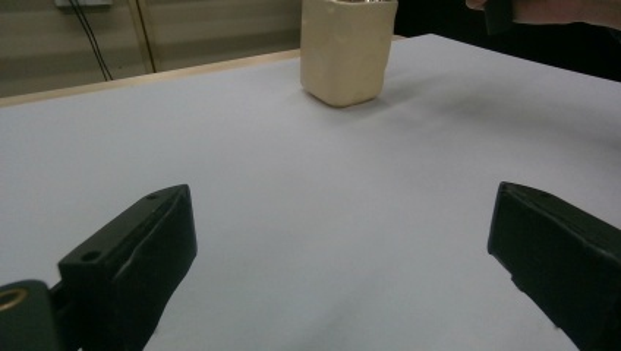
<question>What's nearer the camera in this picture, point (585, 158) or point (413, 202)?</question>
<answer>Point (413, 202).</answer>
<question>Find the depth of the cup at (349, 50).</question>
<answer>About 12.5 in.</answer>
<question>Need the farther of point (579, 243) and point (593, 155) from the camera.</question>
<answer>Point (593, 155).</answer>
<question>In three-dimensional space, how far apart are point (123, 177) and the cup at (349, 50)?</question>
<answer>About 9.3 in.</answer>
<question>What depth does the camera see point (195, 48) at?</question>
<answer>About 58.2 in.</answer>
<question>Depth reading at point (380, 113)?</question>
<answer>About 14.2 in.</answer>
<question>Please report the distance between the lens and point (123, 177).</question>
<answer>About 9.8 in.</answer>
